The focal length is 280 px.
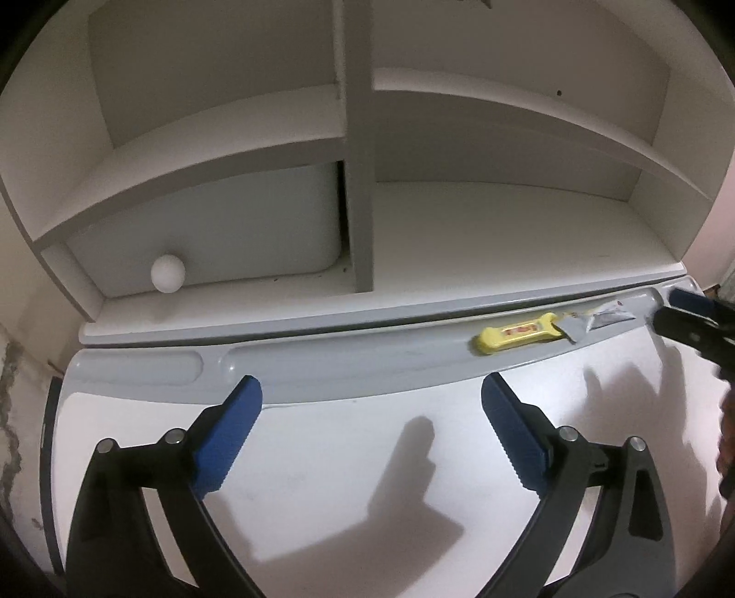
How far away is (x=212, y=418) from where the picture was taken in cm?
7.2

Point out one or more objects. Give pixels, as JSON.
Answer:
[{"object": "yellow wrapper", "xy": [517, 338]}, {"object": "grey recessed tray groove", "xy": [368, 364]}, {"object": "crumpled silver-white wrapper", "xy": [597, 318]}, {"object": "round white knob", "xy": [168, 273]}]
